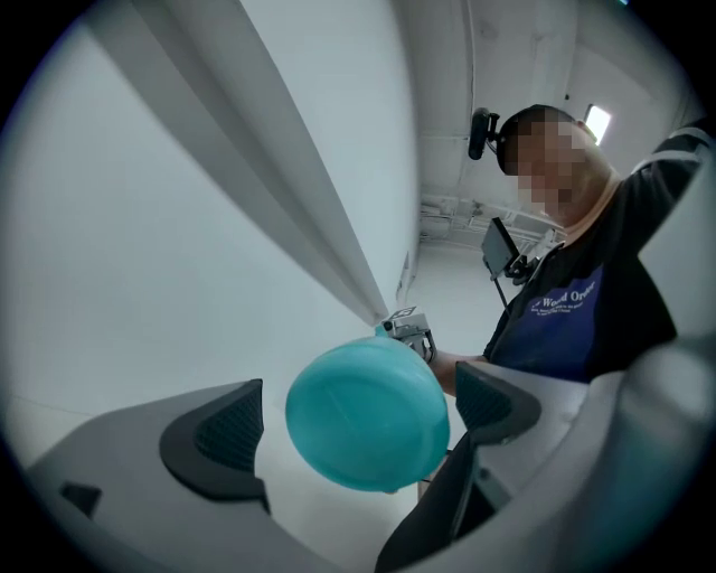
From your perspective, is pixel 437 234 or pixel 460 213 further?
pixel 437 234

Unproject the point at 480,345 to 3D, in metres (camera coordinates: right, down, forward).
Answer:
(1.667, 0.861, 2.014)

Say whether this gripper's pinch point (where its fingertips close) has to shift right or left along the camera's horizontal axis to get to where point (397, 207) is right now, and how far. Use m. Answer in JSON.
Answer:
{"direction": "right", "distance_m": 0.226}

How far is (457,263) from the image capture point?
256.8 centimetres

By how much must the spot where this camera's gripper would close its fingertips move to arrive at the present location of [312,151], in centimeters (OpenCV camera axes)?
(-11.7, -34.8, 20.2)

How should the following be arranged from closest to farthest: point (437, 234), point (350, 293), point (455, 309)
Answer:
point (350, 293) < point (455, 309) < point (437, 234)

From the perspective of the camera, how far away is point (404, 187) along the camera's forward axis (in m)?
1.093

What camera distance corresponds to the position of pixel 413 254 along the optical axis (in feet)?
7.447

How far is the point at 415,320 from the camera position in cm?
28.4

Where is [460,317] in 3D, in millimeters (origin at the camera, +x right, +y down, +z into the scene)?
(1444, 488, 2249)

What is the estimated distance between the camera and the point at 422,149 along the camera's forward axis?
58.28 inches

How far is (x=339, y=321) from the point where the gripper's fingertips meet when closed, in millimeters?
916

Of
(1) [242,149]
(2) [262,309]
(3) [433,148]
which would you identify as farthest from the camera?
(3) [433,148]

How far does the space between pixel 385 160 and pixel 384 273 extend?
627 mm

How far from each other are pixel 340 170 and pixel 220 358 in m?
0.599

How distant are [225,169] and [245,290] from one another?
0.307 metres

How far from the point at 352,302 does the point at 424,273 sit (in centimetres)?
189.0

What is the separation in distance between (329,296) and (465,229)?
2437mm

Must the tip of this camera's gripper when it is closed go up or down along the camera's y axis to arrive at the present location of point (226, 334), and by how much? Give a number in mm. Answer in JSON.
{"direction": "down", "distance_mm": 79}

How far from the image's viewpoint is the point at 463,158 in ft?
4.501

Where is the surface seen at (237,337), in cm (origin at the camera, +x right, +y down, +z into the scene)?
(-34.8, 15.0, 40.2)

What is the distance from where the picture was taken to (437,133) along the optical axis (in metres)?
1.218

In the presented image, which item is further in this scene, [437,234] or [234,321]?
[437,234]

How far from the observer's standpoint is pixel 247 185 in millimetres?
340

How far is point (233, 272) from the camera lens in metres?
0.366

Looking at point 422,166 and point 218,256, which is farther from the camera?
point 422,166

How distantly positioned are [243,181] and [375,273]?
68.7 cm
